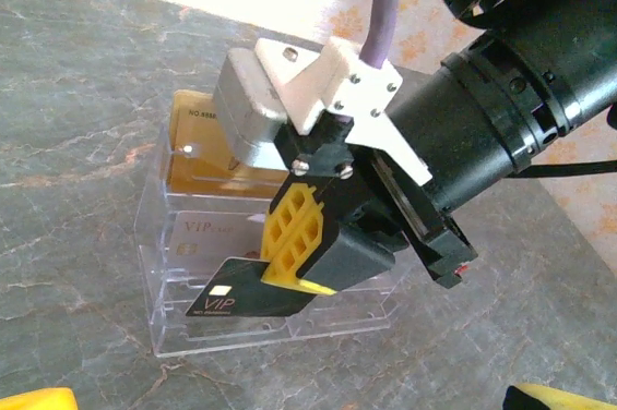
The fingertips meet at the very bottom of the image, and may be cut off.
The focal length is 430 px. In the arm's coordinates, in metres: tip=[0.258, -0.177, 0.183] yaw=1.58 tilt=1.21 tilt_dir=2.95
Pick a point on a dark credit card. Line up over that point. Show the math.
Dark credit card: pixel (235, 296)
Where the gripper would land: below the picture
Offset right in the picture ≈ 0.023 m
Offset up in the picture ≈ 0.107 m
Picture right, in the arm's axes = (cos(yaw), sin(yaw)) = (cos(1.58), sin(1.58)) = (-0.009, 1.000)
Picture up, in the arm's axes = (-sin(yaw), cos(yaw)) = (-1.000, -0.009)
Move = offset right * picture right + offset up * picture up = 0.023 * (-0.009, 1.000) + 0.107 * (-1.000, -0.009) = (-0.107, 0.022) m
Goal = tip + move = (0.258, -0.177) + (-0.107, 0.022) = (0.151, -0.155) m
Length of the move = sqrt((-0.107)^2 + 0.022^2) = 0.109 m
Already lined up (within 0.02 m)? 0.109 >= 0.02, so no
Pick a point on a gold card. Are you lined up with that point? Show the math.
Gold card: pixel (201, 122)
Where the gripper would land: below the picture
Offset right in the picture ≈ -0.023 m
Offset up in the picture ≈ 0.180 m
Picture right, in the arm's axes = (cos(yaw), sin(yaw)) = (cos(1.58), sin(1.58)) = (-0.009, 1.000)
Picture up, in the arm's axes = (-sin(yaw), cos(yaw)) = (-1.000, -0.009)
Move = offset right * picture right + offset up * picture up = -0.023 * (-0.009, 1.000) + 0.180 * (-1.000, -0.009) = (-0.180, -0.025) m
Goal = tip + move = (0.258, -0.177) + (-0.180, -0.025) = (0.078, -0.202) m
Length of the move = sqrt((-0.180)^2 + (-0.025)^2) = 0.182 m
Lined up (within 0.02 m)? 0.182 >= 0.02, so no
